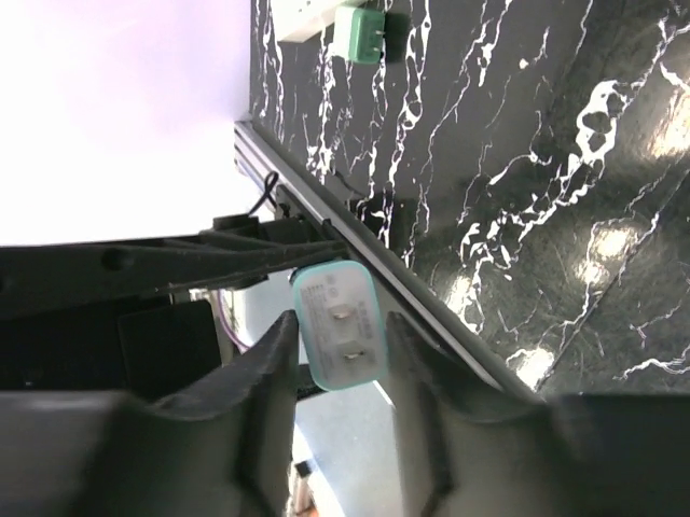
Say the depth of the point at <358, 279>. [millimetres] 141 millimetres.
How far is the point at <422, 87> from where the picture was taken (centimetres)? 34.0 centimetres.
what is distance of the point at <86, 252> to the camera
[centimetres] 13.6 centimetres.
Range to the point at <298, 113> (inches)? 21.1 inches.
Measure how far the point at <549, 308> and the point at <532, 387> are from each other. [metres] 0.067 metres.
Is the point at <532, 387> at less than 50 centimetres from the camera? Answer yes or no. Yes.
